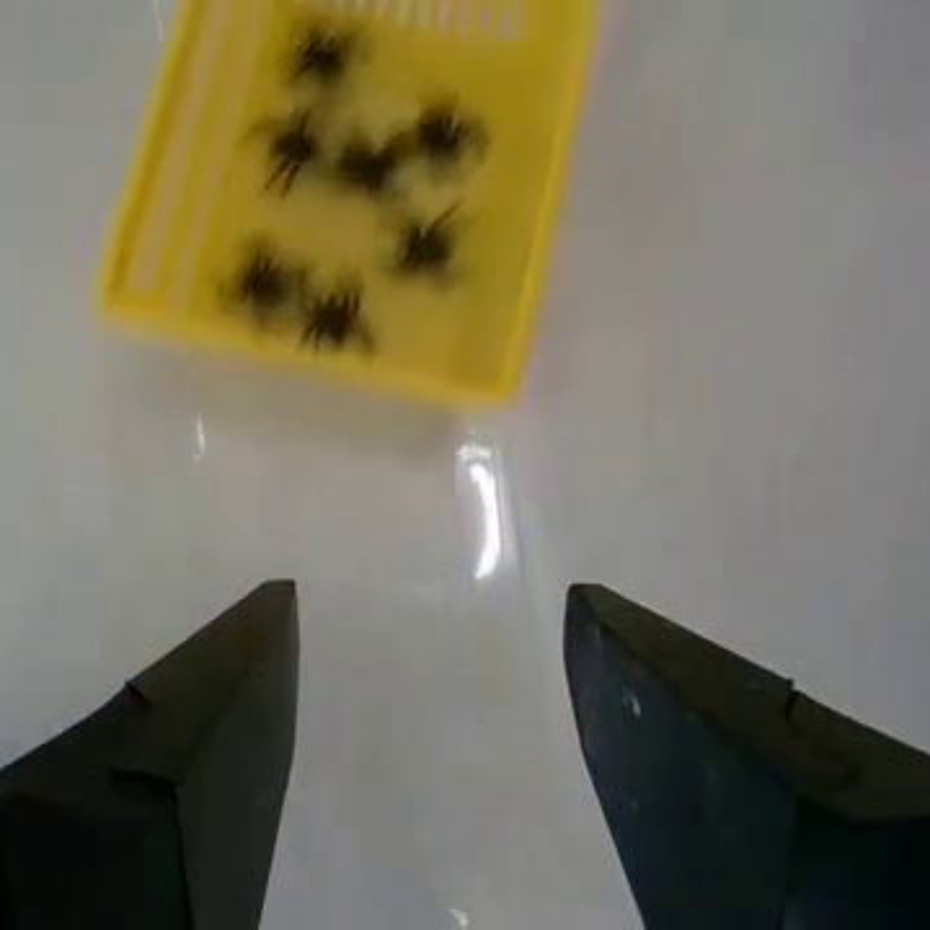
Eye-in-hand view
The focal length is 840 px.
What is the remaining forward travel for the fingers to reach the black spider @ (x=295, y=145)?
Approx. 8 inches.

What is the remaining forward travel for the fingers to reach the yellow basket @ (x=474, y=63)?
Approx. 9 inches.

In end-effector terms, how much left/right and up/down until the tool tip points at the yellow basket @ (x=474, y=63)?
1 inch to the right and 4 inches up.

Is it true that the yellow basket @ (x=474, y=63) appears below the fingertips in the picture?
No.

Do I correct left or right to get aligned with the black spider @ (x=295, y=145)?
Left.

